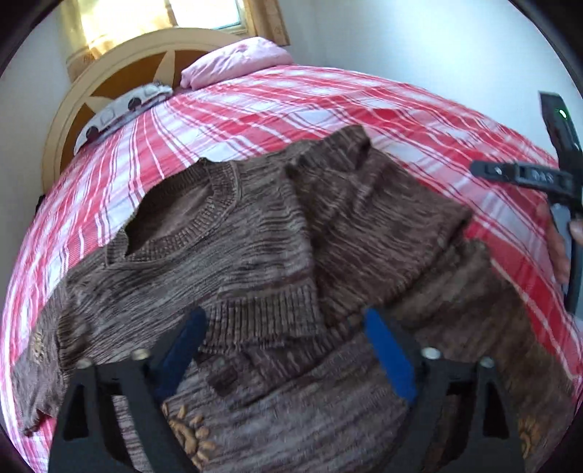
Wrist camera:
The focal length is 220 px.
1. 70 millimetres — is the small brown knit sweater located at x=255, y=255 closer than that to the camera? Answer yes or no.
no
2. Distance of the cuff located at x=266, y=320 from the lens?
roughly 128 millimetres
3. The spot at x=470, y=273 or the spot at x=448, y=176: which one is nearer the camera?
the spot at x=470, y=273
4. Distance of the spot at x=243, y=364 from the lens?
roughly 115 millimetres
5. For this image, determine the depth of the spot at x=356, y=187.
roughly 171 millimetres
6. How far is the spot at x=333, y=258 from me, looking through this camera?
roughly 143 millimetres
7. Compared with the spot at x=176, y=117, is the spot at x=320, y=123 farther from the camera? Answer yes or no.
no
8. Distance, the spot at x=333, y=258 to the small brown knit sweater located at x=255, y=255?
roughly 53 millimetres
